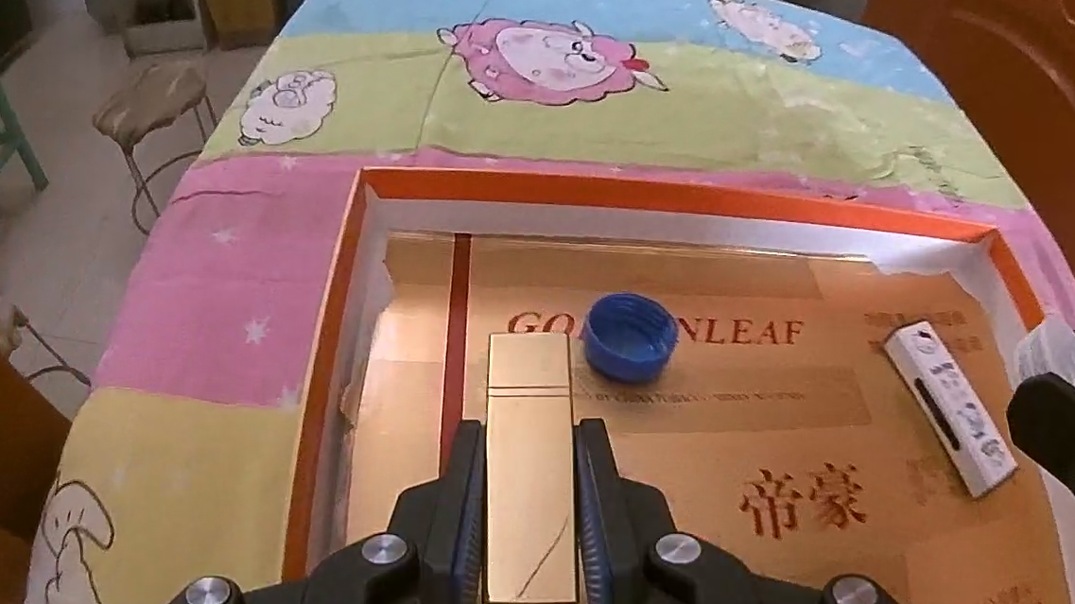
Prompt: Measure the width of the blue cap from the image.
Response: Around 3.0 cm.

Prompt: Estimate the camera's range to the orange-rimmed cardboard tray.
Response: Around 17.9 cm.

Prompt: Find which of the stool seen at column 158, row 94 and the small white box lies farther from the camera.
Response: The stool.

Prompt: Give me the depth of the blue cap.
Response: Around 19.1 cm.

